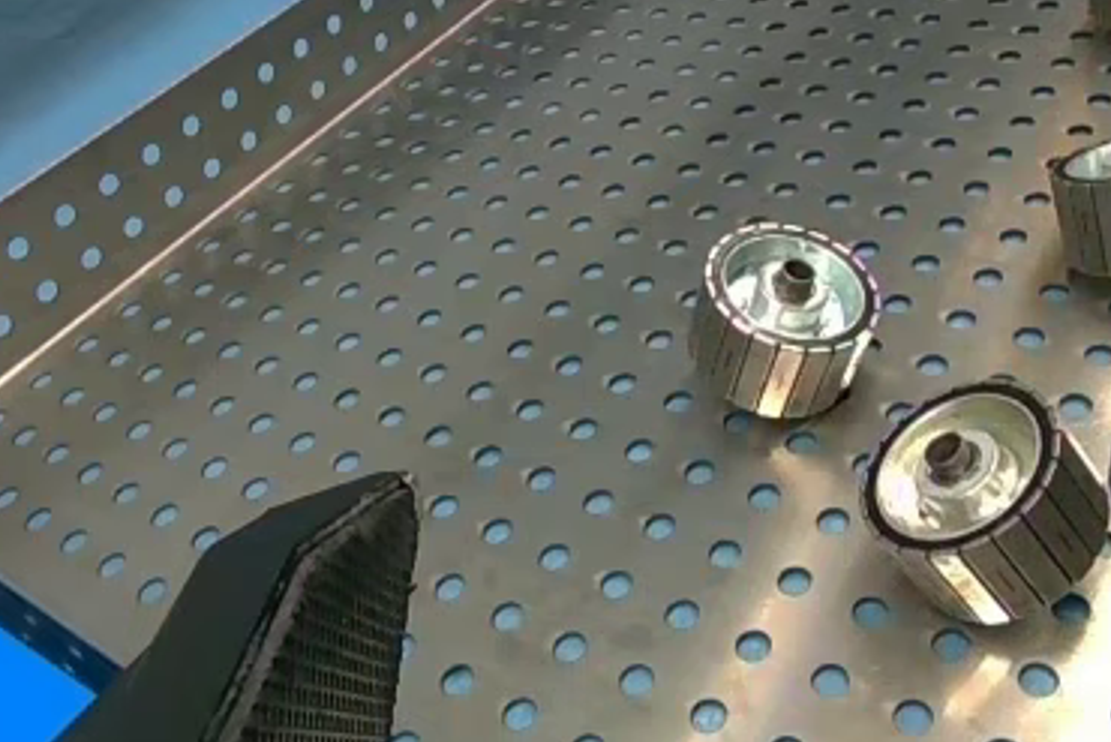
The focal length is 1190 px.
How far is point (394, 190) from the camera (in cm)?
38.6
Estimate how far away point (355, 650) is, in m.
0.086
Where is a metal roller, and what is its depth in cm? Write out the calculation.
Location: (788, 304)
Endpoints: (760, 415), (807, 229)
Size in the image = √((807 − 760)² + (415 − 229)²) = 192 px
Physical size ≈ 4.5 cm
Distance = focal length × physical size / size in the image = 1190 × 4.5 / 192 = 27.9 cm
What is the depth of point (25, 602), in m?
0.258
